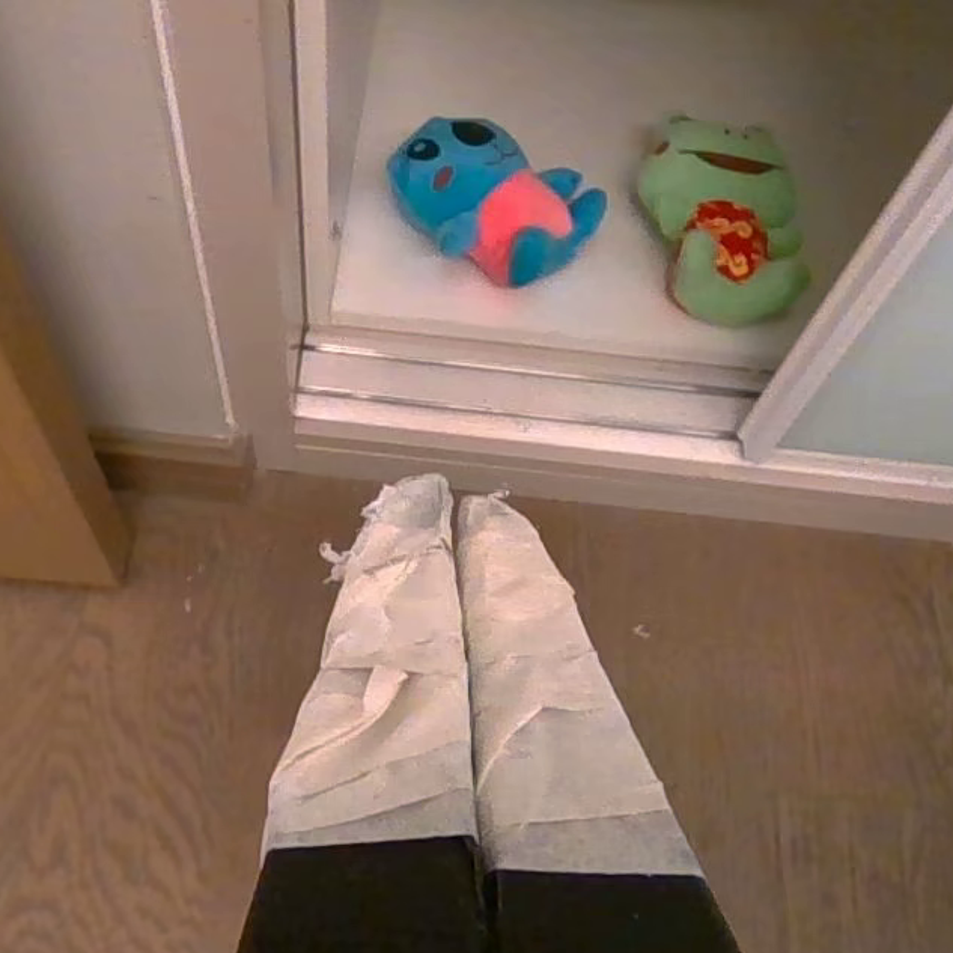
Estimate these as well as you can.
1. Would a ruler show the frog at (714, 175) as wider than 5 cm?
yes
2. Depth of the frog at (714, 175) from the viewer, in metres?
~0.792 m
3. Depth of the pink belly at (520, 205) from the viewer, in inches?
~30.6 in
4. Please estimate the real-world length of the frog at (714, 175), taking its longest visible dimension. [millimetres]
~178 mm
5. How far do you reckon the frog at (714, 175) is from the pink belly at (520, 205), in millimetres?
~165 mm
